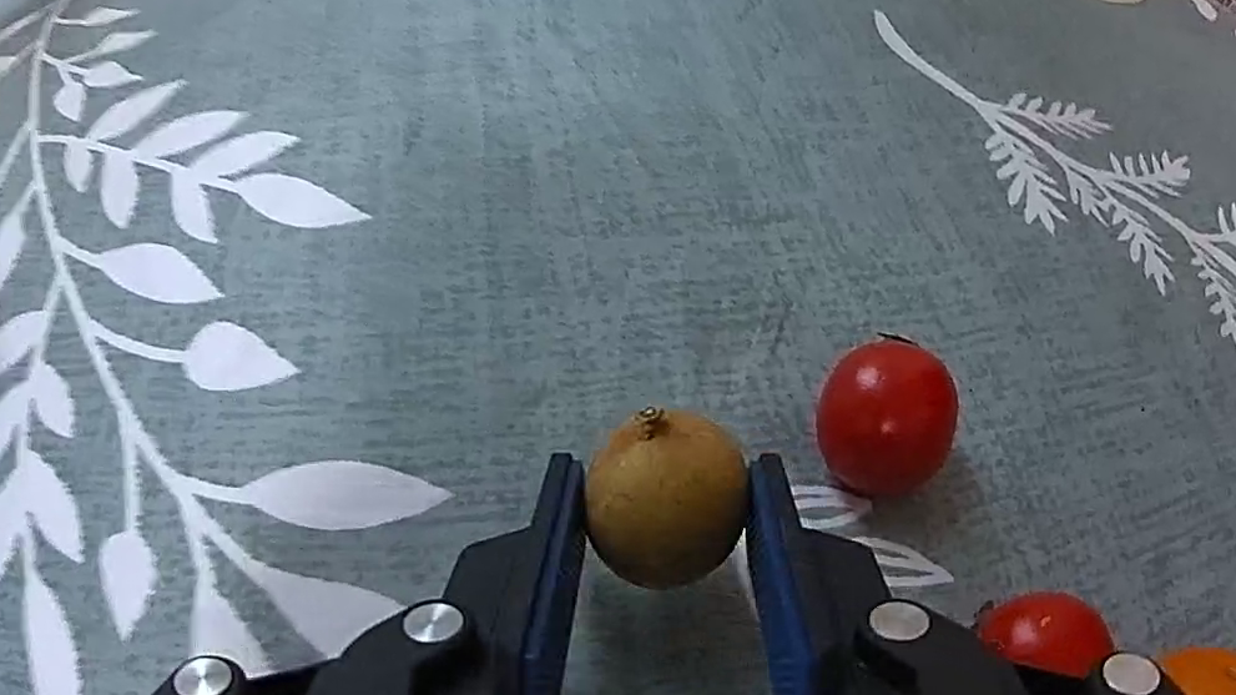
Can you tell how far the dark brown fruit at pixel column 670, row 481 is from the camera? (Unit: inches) It's roughly 4.3in from the lens.
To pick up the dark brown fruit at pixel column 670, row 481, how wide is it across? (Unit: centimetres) I'd estimate 2.4cm.
